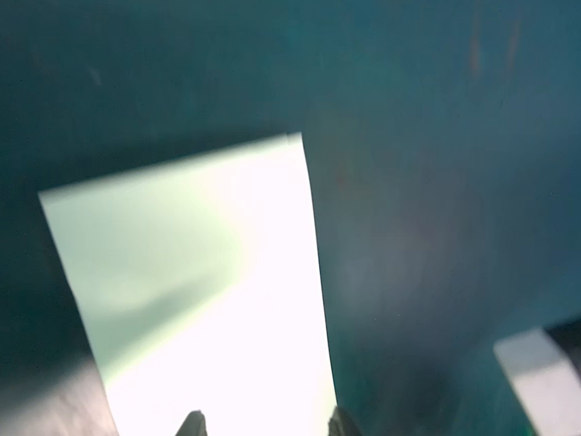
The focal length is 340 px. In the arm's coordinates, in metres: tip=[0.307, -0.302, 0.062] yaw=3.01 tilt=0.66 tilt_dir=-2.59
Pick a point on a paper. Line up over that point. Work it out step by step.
Paper: at (185, 242)
Spot straight below the gripper: (197, 342)
Error right in the picture: about -0.005 m
Error up in the picture: about 0.038 m
Picture right, in the arm's axes = (cos(yaw), sin(yaw)) = (cos(3.01), sin(3.01)) = (-0.991, 0.131)
Picture up, in the arm's axes = (-sin(yaw), cos(yaw)) = (-0.131, -0.991)
Move = error right * picture right + error up * picture up = -0.005 * (-0.991, 0.131) + 0.038 * (-0.131, -0.991) = (0.000, -0.038) m
New position = tip + move = (0.307, -0.302) + (0.000, -0.038) = (0.307, -0.340) m
Distance to move = sqrt(0.000^2 + (-0.038)^2) = 0.038 m
Lined up before moving (within 0.02 m)? 0.038 >= 0.02, so no
